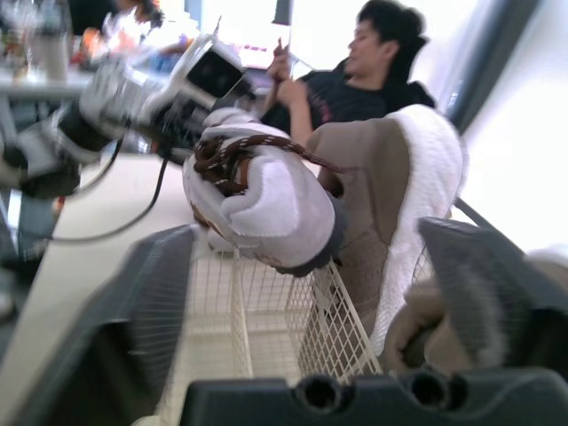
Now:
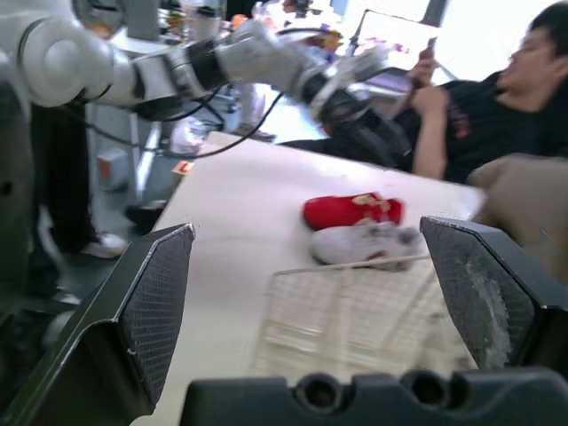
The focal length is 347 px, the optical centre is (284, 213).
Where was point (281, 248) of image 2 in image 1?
hidden
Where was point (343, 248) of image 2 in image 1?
hidden
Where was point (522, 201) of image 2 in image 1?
[337, 156]
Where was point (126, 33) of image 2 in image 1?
out of view
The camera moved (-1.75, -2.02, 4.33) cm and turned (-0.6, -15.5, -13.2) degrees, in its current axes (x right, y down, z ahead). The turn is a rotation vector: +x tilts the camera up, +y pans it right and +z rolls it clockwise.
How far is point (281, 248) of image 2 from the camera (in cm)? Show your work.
Match in image 1: hidden, so can't triangulate
Estimated depth ≈ 50.6 cm
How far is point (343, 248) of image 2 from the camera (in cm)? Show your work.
Match in image 1: hidden, so can't triangulate
Estimated depth ≈ 47.2 cm
